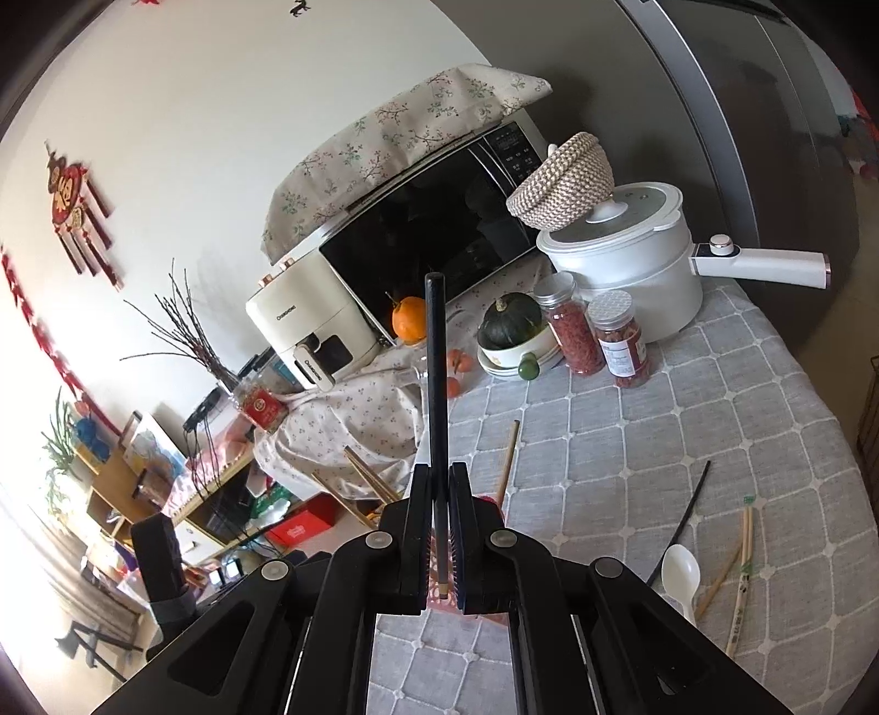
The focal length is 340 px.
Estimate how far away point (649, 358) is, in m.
0.404
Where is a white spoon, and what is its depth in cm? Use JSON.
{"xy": [682, 574], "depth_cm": 20.5}
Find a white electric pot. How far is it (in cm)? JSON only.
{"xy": [633, 244], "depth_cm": 32.0}
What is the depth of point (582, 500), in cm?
33.5
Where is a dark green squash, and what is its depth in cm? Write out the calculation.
Location: (514, 319)
Edge pixels: (496, 299), (518, 344)
Apparent size = √((518 - 496)² + (344 - 299)²) = 50 px
Physical size ≈ 8.0 cm
Depth = focal length × physical size / apparent size = 340 × 8.0 / 50 = 54.4 cm
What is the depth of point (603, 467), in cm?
34.7
